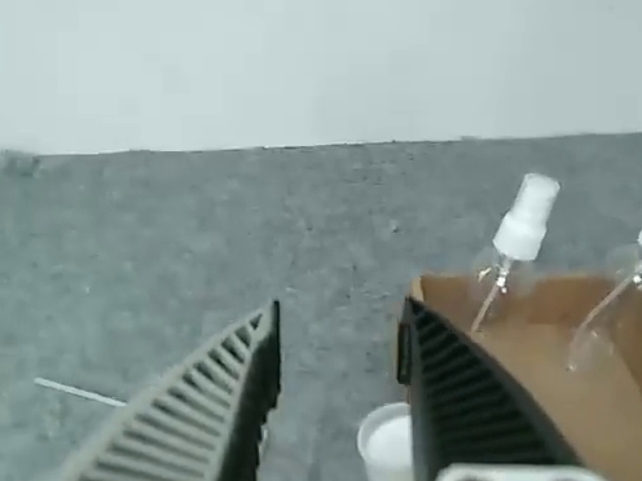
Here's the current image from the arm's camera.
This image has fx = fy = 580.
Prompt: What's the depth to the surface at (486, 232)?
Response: The surface at (486, 232) sits about 415 millimeters away.

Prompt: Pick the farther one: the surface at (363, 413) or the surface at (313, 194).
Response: The surface at (313, 194) is deeper.

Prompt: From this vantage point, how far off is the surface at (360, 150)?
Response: About 468 millimeters.

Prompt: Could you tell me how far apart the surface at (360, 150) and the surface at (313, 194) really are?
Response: Around 62 millimeters, point to point.

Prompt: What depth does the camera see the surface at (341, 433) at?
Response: It's 327 millimeters away.

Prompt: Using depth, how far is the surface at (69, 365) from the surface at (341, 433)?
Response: approx 167 millimeters

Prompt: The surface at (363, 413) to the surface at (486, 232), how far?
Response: 162 millimeters

